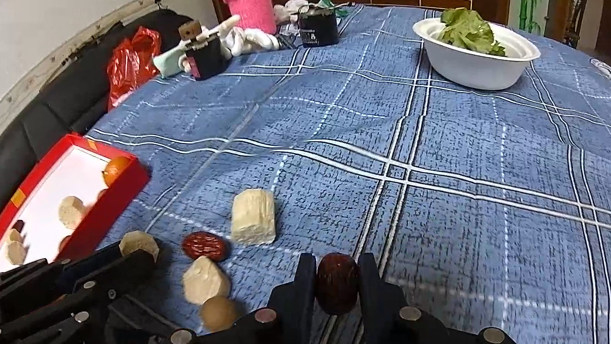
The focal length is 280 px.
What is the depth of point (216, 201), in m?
0.19
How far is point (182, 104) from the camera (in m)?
0.31
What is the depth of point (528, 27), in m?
0.84
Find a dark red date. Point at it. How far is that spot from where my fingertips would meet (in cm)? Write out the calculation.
Where the fingertips would meet: at (337, 267), depth ≈ 12.9 cm
Dark red date: at (336, 284), depth ≈ 10.9 cm
Ahead = object depth - fingertip depth = 10.9 - 12.9 = -2.0 cm
Right of the fingertips ≈ 0.0 cm
Down from the fingertips ≈ 0.2 cm
Straight-line distance = sqrt(ahead^2 + right^2 + down^2) = sqrt((-2.0)^2 + 0.0^2 + 0.2^2) = 2.0 cm
